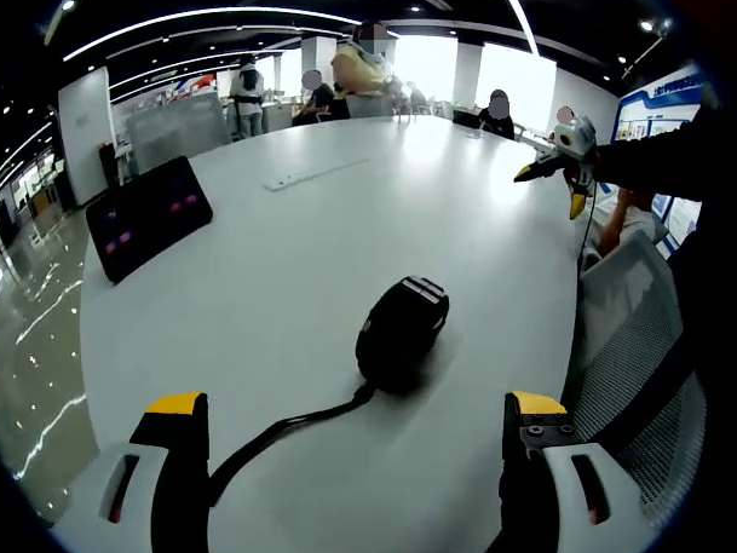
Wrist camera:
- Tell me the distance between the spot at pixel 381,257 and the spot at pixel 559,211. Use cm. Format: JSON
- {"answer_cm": 62.3}
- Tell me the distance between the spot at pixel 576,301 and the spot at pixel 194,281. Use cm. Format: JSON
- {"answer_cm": 58.5}
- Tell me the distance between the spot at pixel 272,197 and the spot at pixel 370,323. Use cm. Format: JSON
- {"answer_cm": 40.8}
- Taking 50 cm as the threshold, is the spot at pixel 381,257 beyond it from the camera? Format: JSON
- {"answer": false}
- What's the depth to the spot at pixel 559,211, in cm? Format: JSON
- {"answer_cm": 59.1}
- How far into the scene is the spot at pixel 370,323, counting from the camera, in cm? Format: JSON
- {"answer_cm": 17.9}
